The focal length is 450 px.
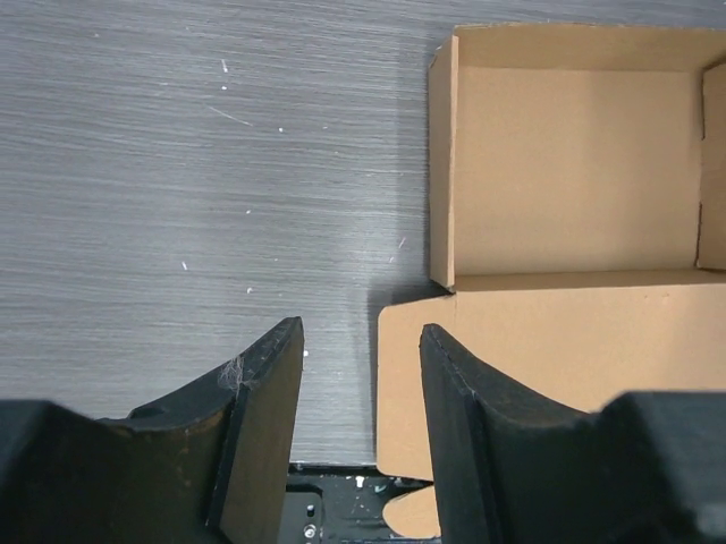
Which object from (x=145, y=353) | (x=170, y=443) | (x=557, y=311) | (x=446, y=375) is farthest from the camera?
(x=145, y=353)

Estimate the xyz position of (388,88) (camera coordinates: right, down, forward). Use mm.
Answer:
(21, -155, 371)

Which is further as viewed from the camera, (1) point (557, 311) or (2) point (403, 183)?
(2) point (403, 183)

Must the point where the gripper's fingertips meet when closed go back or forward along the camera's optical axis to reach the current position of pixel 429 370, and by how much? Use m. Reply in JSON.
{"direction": "back", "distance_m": 0.024}

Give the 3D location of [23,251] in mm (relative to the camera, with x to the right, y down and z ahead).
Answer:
(-276, -19, 356)

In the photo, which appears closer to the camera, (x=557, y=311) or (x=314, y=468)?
(x=557, y=311)

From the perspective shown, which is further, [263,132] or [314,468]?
[314,468]

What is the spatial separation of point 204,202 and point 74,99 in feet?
0.42

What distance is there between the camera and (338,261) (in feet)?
1.24

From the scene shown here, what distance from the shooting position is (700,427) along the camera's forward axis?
0.03 meters

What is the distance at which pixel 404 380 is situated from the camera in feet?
1.20

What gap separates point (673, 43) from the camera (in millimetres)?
348

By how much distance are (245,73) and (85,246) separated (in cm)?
19.3

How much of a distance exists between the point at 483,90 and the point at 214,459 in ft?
1.26

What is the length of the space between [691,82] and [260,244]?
1.339ft

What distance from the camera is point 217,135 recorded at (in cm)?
36.2

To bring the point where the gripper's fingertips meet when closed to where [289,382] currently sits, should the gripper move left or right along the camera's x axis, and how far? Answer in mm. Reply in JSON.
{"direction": "left", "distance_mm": 19}

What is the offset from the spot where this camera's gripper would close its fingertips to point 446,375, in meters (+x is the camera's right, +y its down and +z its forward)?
(0.021, 0.006, -0.050)

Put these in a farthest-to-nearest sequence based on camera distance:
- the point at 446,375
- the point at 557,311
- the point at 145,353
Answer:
the point at 145,353 → the point at 557,311 → the point at 446,375

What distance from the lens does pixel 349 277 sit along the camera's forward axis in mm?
381

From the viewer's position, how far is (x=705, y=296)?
0.35 m

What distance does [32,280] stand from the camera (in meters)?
0.36

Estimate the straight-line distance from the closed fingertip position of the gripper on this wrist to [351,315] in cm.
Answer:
23.5

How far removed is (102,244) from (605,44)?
1.422ft

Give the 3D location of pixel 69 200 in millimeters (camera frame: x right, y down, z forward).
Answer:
(-238, -60, 356)

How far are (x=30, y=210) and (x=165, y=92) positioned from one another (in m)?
0.14

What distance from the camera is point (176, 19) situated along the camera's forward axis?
35.1 cm
